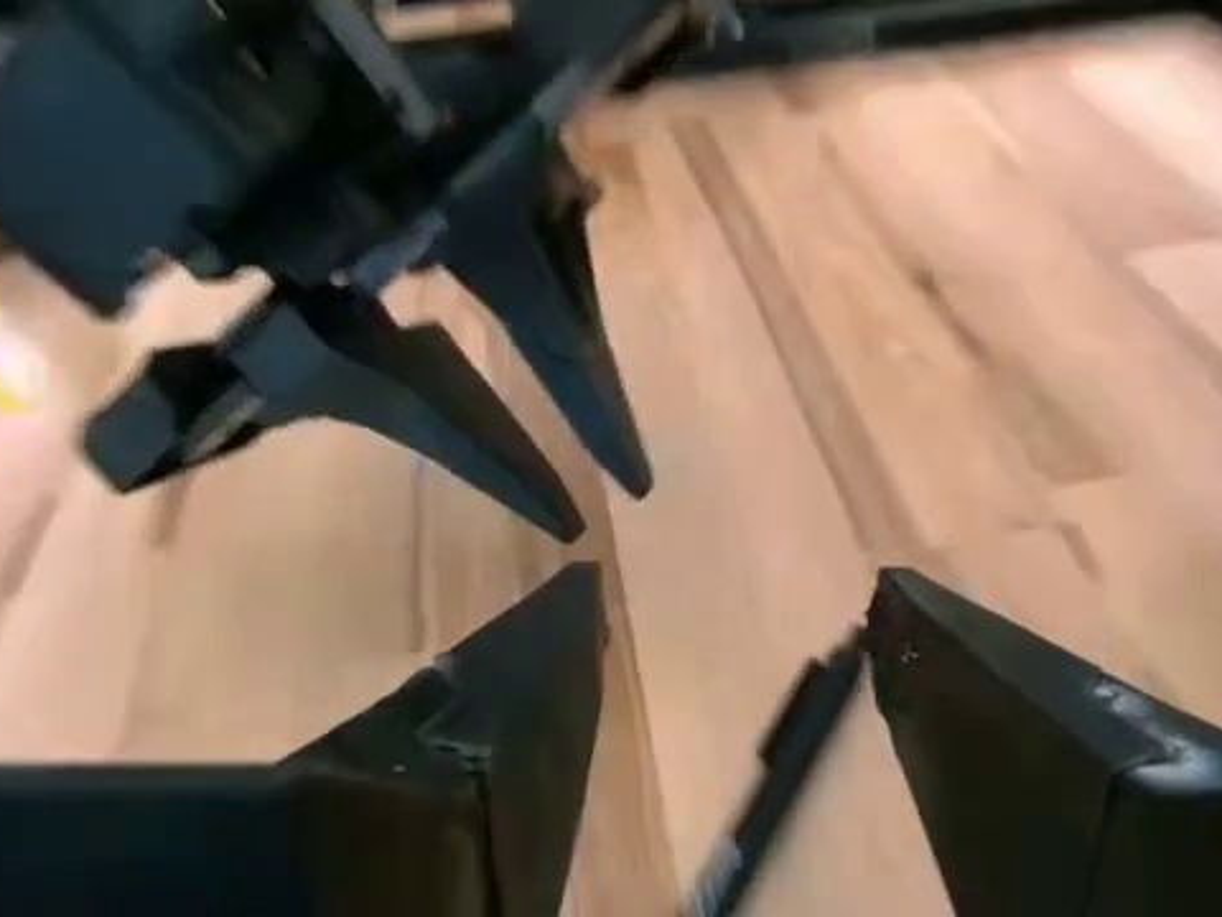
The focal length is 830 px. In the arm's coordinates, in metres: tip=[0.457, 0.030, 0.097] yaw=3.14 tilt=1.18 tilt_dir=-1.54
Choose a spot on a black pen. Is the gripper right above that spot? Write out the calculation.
Black pen: pixel (803, 727)
Spot straight below the gripper: (750, 884)
Error right in the image ≈ 0.015 m
Error up in the image ≈ 0.036 m
Image right, in the arm's axes = (cos(yaw), sin(yaw)) = (cos(3.14), sin(3.14)) = (-1.000, 0.002)
Image up, in the arm's axes = (-sin(yaw), cos(yaw)) = (-0.002, -1.000)
Move = error right × image right + error up × image up = 0.015 × (-1.000, 0.002) + 0.036 × (-0.002, -1.000) = (-0.015, -0.036) m
Target = tip + move = (0.457, 0.030) + (-0.015, -0.036) = (0.442, -0.006) m
Length of the move = √((-0.015)² + (-0.036)²) = 0.039 m
Lined up (within 0.02 m)? 0.039 ≥ 0.02, so no
